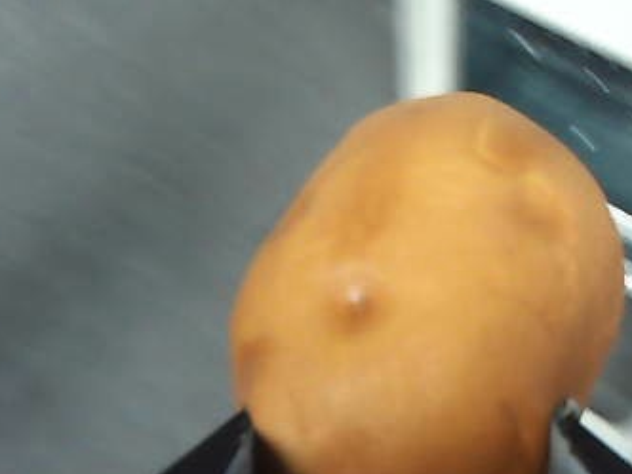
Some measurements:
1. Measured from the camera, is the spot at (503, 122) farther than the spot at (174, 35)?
no
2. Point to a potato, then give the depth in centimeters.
(423, 328), 11 cm
